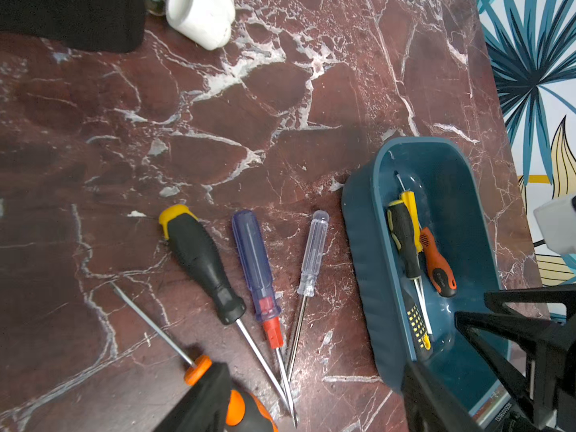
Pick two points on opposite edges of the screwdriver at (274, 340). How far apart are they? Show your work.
Actual size ≈ 17.1 cm
Opposite edges: (241, 210), (296, 426)
Size in pixels = √((296 − 241)² + (426 − 210)²) = 223 px
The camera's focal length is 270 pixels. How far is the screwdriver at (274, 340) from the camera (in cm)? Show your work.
Depth = focal length × actual size ÷ size in pixels = 270 × 17.1 ÷ 223 = 20.7 cm
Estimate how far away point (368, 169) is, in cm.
23.5
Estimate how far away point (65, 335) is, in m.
0.16
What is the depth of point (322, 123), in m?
0.29
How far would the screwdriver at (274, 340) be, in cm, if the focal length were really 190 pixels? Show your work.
Depth = focal length × actual size ÷ size in pixels = 190 × 17.1 ÷ 223 = 14.6 cm
